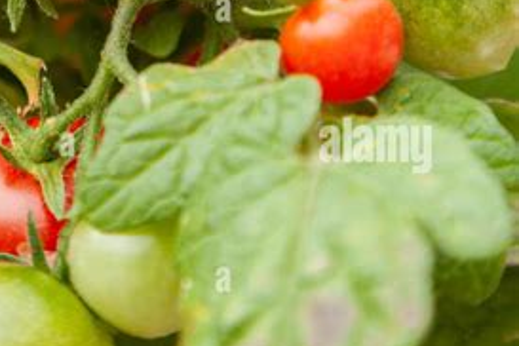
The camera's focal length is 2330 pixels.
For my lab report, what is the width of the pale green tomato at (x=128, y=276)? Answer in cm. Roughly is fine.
2 centimeters.
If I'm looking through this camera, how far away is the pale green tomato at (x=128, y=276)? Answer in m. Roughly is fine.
0.30 meters.
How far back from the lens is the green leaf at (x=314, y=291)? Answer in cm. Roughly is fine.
28 centimeters.
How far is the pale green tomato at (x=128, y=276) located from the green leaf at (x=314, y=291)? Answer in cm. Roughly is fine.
3 centimeters.
